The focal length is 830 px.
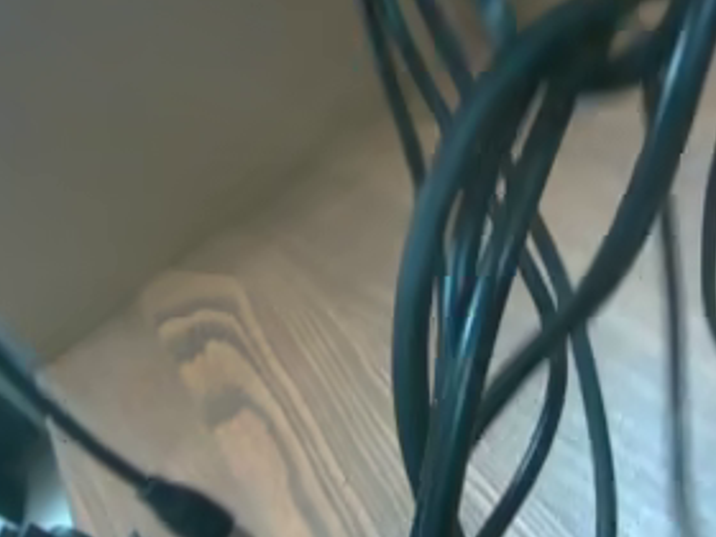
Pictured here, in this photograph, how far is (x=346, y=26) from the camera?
3.263 ft

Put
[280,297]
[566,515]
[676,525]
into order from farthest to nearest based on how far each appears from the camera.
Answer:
[280,297], [566,515], [676,525]

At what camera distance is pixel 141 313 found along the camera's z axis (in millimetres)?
956

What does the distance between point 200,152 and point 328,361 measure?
1.230 feet

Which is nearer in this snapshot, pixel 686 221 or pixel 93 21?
pixel 686 221

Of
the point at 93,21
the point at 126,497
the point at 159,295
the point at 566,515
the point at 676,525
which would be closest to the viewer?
the point at 676,525

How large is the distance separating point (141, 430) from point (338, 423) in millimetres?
230

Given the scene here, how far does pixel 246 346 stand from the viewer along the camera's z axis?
2.599 feet

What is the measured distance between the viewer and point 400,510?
21.42 inches

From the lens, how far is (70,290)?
0.972m

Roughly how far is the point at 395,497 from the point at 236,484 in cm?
15.2

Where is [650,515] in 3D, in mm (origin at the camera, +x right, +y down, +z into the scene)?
(163, 137, 446)

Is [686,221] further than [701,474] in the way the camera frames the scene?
Yes

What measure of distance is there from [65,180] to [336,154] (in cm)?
30.3

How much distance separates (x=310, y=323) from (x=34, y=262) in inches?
14.56

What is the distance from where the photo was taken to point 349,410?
0.644 m

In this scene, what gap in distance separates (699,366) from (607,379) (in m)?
0.059

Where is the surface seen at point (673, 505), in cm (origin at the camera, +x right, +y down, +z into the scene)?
(17.5, 13.1, 44.2)

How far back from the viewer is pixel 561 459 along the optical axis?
50.6cm

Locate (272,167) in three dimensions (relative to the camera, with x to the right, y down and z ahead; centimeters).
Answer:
(-10.1, -12.1, 101.3)

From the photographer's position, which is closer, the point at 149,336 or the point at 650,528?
the point at 650,528

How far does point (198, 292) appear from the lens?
923mm

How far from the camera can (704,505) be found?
432 millimetres
